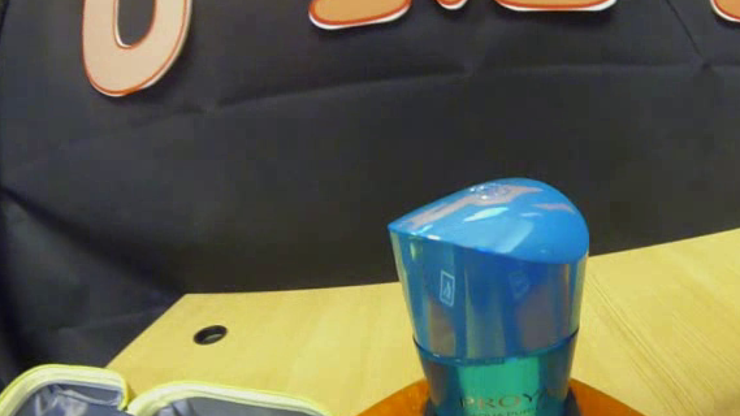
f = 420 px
From the camera, how far is the blue bottle @ (493, 328)? Round it. I'd say 3in.
Check if the surface at (626, 60) is closer to camera than the surface at (492, 386). Answer yes or no. no
Is the surface at (527, 90) farther from the camera than the surface at (295, 290), or is it the other way around? The surface at (295, 290).
